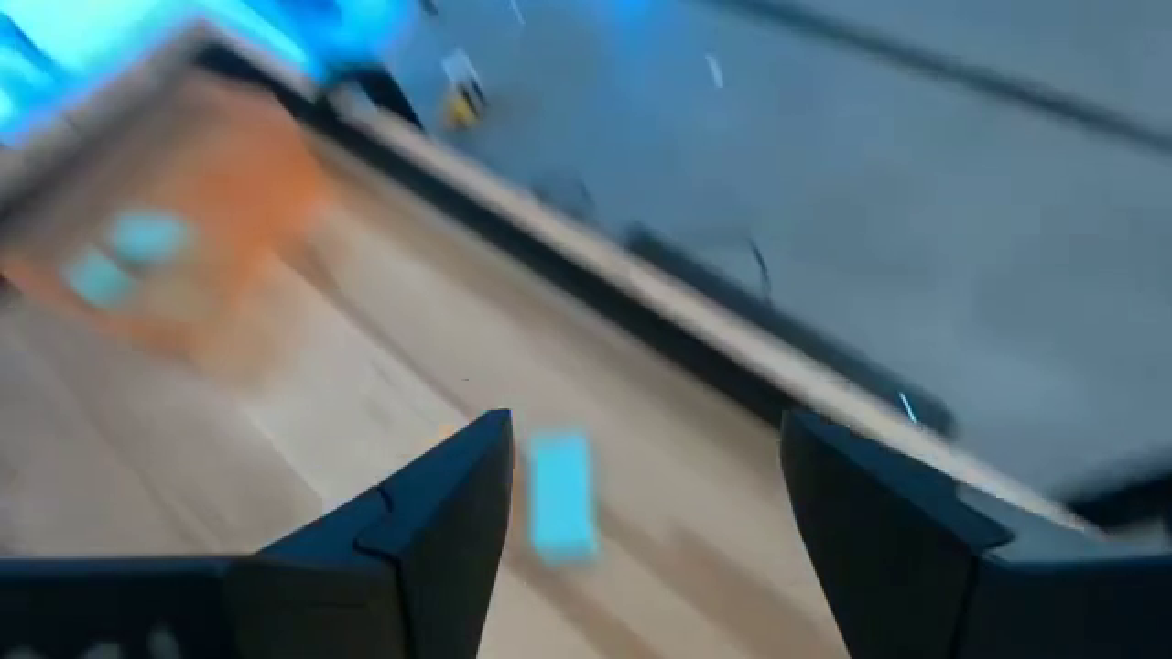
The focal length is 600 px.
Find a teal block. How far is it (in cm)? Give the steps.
Position in the image: (559, 491)
Opposite edges: (563, 431), (563, 564)
Size in pixels = 564 - 431 = 133 px
Physical size ≈ 6.9 cm
Distance = focal length * physical size / size in pixels = 600 * 6.9 / 133 = 31.1 cm
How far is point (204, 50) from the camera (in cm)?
53.3
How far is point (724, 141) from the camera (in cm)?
155.1
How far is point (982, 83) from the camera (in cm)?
150.8
